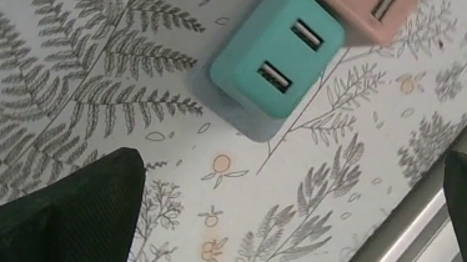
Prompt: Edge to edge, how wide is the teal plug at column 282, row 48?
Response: 4.2 centimetres

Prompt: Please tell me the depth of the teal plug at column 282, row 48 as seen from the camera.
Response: 16.1 centimetres

